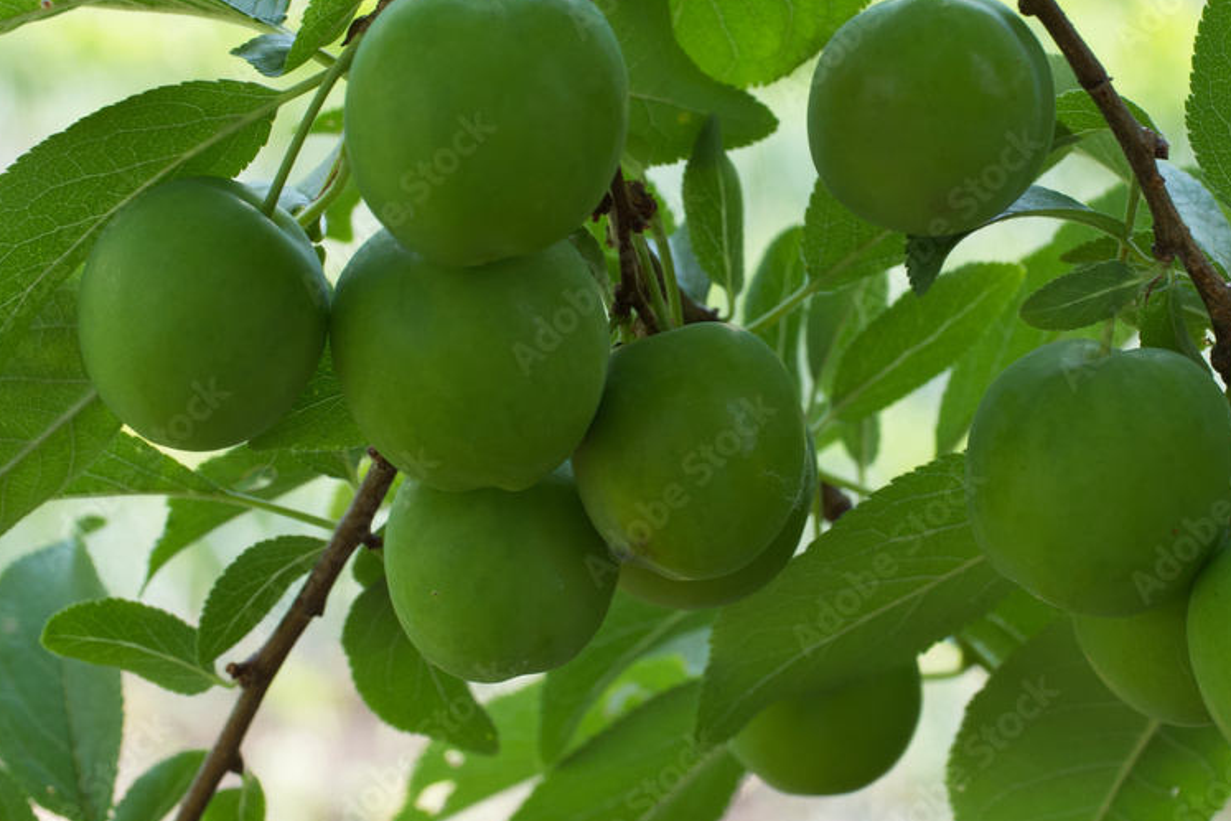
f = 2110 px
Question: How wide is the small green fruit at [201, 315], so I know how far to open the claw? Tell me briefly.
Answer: 1.2 inches

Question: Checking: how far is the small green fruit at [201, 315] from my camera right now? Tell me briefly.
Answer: Close to 9.4 inches.

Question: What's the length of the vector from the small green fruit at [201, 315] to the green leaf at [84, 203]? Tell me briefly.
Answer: Somewhere around 1.2 inches.

